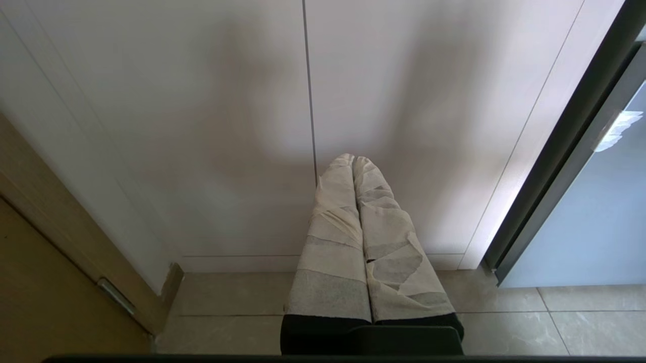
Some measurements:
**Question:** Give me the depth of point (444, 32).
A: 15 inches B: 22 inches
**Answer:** B

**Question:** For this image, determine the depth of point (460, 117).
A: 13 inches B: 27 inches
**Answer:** B

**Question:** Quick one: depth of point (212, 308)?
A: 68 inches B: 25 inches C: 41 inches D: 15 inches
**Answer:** C

